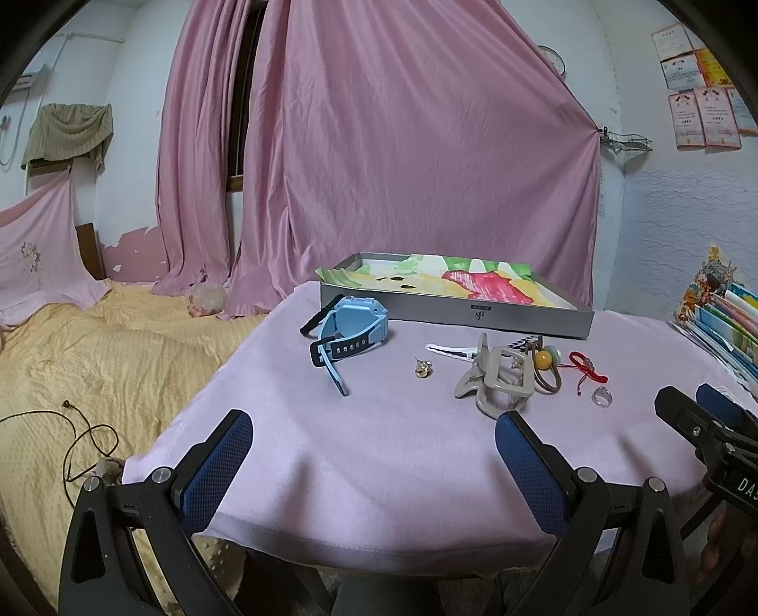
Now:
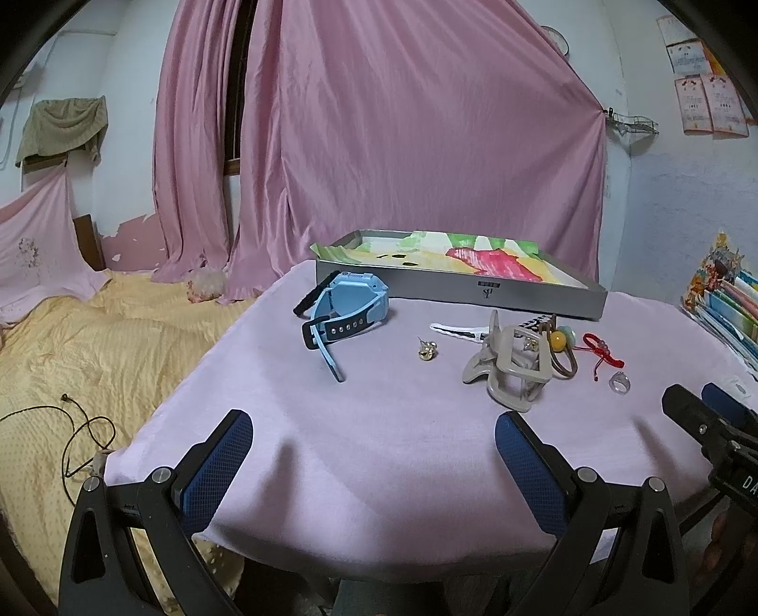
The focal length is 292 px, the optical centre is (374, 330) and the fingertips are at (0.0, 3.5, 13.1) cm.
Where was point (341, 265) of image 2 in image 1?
[345, 289]
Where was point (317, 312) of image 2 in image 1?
[323, 332]
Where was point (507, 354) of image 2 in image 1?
[494, 372]
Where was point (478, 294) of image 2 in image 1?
[470, 317]
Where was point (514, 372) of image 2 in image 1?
[500, 388]
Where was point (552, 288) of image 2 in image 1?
[541, 310]
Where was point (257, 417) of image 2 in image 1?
[271, 428]
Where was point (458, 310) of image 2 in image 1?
[451, 331]
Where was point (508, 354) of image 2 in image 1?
[495, 372]
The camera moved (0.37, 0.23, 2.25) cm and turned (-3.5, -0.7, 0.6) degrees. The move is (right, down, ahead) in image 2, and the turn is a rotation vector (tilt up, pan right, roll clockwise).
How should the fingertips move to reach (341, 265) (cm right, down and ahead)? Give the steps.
Same point in image 1: (345, 289)
Lens distortion: small
With the camera's turn undone = (345, 289) rotated by (3.5, 0.7, -0.6) degrees = (348, 271)
Shift in x = 348 - 341 = 7 px, too small to triangulate
Estimated depth ≈ 29.1 cm
Right of the camera ≈ -3.4 cm
Down from the camera ≈ -6.6 cm
From the fingertips = (right, down, depth) - fingertips = (-3.4, -6.6, 29.1) - (0.0, 3.5, 13.1) = (-3.4, -10.1, 16.0) cm
Would the fingertips close on that exact spot? no
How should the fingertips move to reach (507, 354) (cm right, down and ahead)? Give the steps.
Same point in image 1: (494, 372)
Lens distortion: small
With the camera's turn undone = (494, 372) rotated by (3.5, 0.7, -0.6) degrees = (498, 353)
Shift in x = 498 - 507 = -9 px, too small to triangulate
Estimated depth ≈ 16.7 cm
Right of the camera ≈ 8.2 cm
Down from the camera ≈ 1.5 cm
From the fingertips = (right, down, depth) - fingertips = (8.2, 1.5, 16.7) - (0.0, 3.5, 13.1) = (8.2, -2.0, 3.6) cm
Would the fingertips close on that exact spot? no
